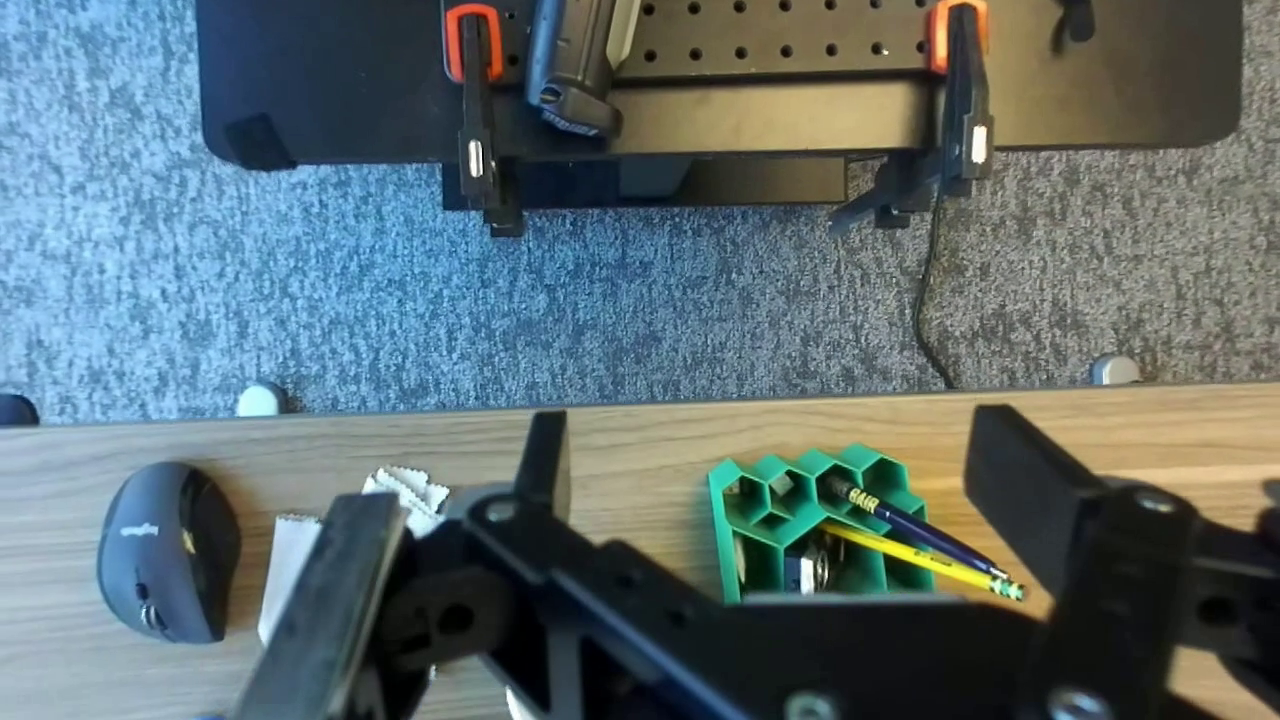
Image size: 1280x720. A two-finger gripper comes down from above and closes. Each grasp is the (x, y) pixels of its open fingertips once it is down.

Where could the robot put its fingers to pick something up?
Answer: [[110, 494], [246, 574]]

